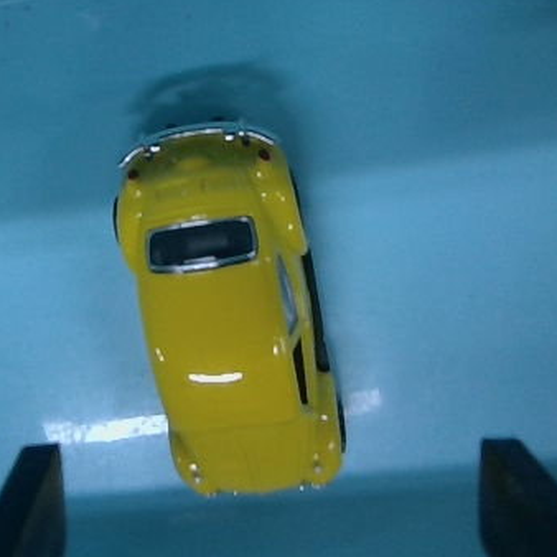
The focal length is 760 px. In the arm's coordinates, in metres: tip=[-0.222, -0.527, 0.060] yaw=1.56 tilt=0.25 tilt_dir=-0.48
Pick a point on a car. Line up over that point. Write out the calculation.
Car: pixel (210, 229)
Going straight down, the gripper lands at: (272, 410)
Offset right in the image ≈ -0.014 m
Offset up in the image ≈ 0.045 m
Image right, in the arm's axes = (cos(yaw), sin(yaw)) = (cos(1.56), sin(1.56)) = (0.011, 1.000)
Image up, in the arm's axes = (-sin(yaw), cos(yaw)) = (-1.000, 0.011)
Move = offset right · image right + offset up · image up = -0.014 · (0.011, 1.000) + 0.045 · (-1.000, 0.011) = (-0.045, -0.014) m
Target = tip + move = (-0.222, -0.527) + (-0.045, -0.014) = (-0.267, -0.541) m
Distance to move = √((-0.045)² + (-0.014)²) = 0.047 m
Lined up already (within 0.02 m)? 0.047 ≥ 0.02, so no
